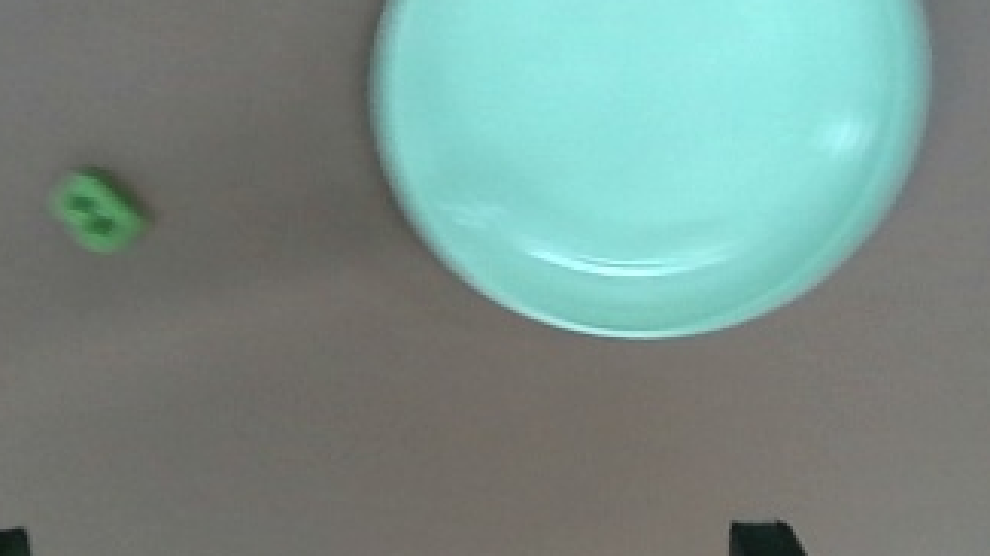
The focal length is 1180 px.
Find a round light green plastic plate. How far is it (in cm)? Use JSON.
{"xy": [651, 74], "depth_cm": 45.3}
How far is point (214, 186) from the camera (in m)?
0.475
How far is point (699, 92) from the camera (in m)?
0.454
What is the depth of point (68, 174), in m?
0.475
